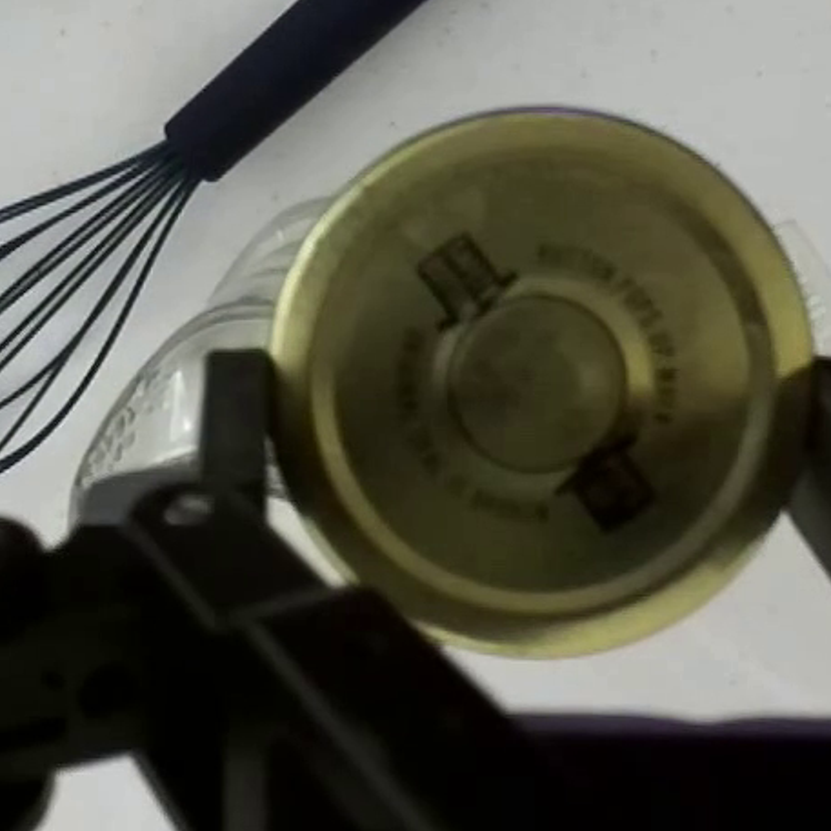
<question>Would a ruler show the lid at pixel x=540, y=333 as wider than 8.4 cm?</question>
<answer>No</answer>
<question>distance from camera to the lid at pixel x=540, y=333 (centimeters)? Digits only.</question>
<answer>15.5</answer>
